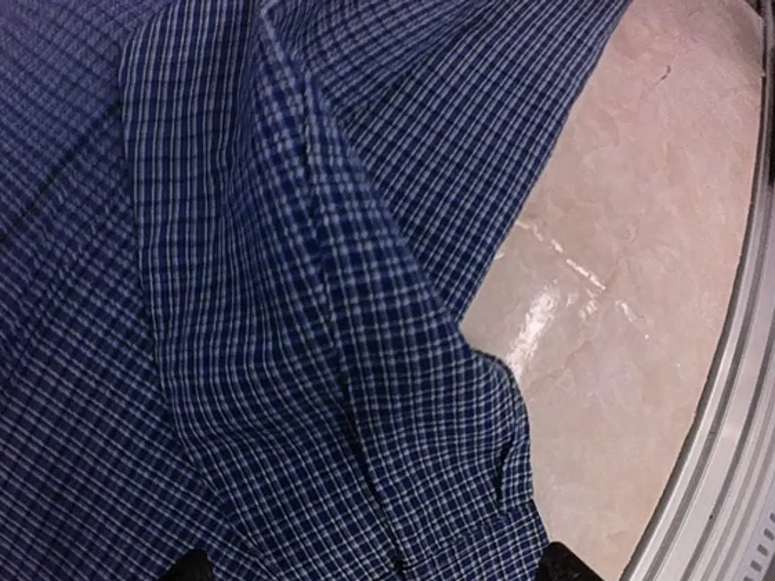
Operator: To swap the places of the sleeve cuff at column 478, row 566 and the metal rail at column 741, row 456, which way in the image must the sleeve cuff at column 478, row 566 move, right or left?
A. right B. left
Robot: A
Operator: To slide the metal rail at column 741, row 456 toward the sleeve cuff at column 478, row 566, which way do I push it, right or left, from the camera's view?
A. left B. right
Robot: A
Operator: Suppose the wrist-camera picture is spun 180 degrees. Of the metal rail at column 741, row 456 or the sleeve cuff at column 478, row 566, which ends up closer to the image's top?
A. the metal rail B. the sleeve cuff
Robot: B
